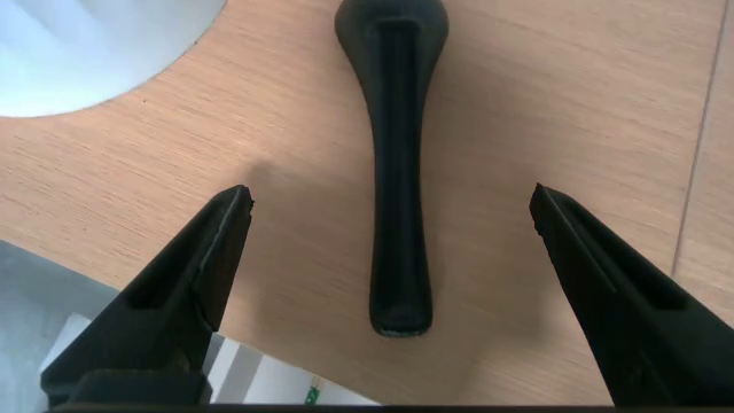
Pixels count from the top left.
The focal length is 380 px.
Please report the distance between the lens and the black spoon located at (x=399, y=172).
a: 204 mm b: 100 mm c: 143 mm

c: 143 mm

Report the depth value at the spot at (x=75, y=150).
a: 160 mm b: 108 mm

a: 160 mm

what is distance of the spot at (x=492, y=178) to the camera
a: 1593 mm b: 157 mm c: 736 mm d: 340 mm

b: 157 mm

